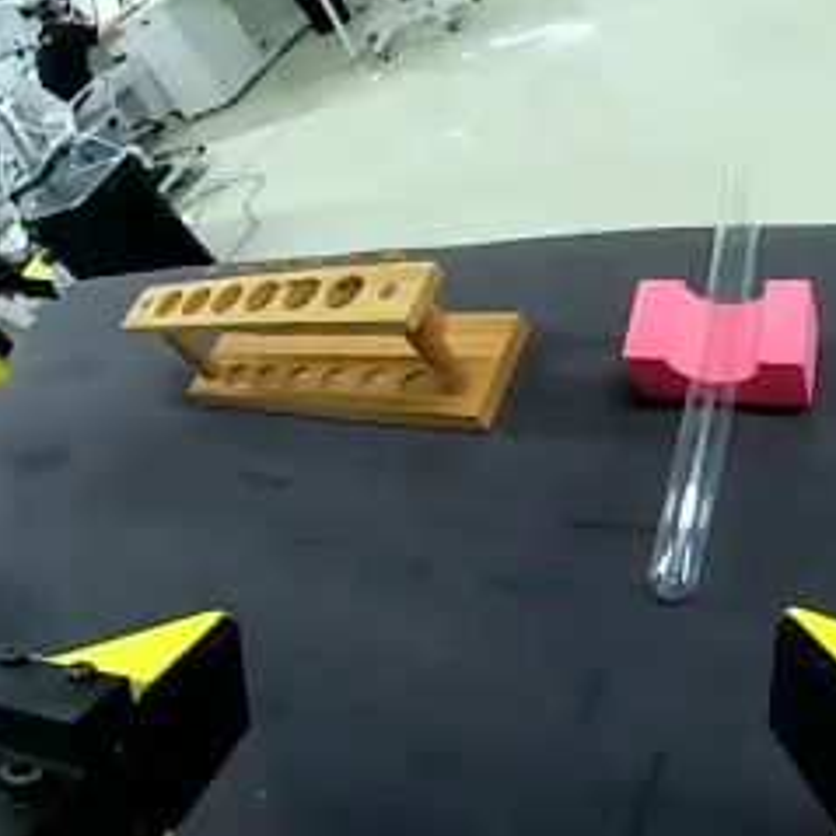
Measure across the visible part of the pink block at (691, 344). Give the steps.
Real size ≈ 8.3 cm
Edge pixels: (624, 344), (816, 344)
Apparent size = 816 − 624 = 192 px
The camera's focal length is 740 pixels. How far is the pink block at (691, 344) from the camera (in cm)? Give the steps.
Depth = focal length × real size / apparent size = 740 × 8.3 / 192 = 32.0 cm
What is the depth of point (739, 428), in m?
0.314
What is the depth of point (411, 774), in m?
0.264
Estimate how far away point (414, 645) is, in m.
0.305
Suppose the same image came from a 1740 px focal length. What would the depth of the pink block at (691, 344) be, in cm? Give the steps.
Depth = focal length × real size / apparent size = 1740 × 8.3 / 192 = 75.2 cm
